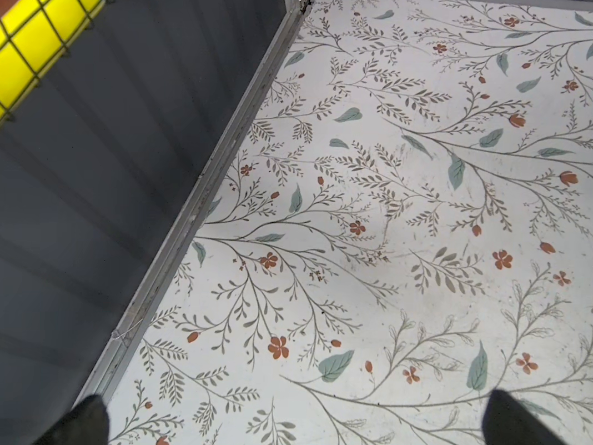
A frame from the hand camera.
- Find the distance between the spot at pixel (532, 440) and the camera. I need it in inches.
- About 3.2 inches.
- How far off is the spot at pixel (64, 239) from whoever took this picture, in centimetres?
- About 30.3 centimetres.
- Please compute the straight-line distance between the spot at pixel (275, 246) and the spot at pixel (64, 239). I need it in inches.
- About 7.2 inches.
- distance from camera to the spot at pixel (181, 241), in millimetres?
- About 396 millimetres.
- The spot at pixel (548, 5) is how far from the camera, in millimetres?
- About 465 millimetres.
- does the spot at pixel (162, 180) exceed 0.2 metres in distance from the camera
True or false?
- True.
